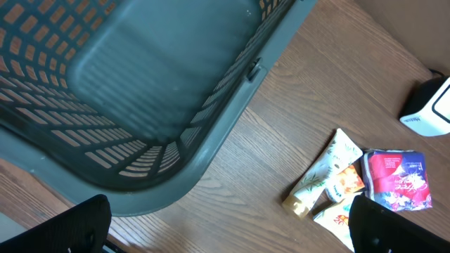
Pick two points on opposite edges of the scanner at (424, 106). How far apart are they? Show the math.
Real size ≈ 12.5 cm
Opposite edges: (424, 82), (424, 135)
Size in pixels = 135 − 82 = 53 px
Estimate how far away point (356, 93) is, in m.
0.532
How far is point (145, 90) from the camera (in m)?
0.424
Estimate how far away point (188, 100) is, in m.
0.437
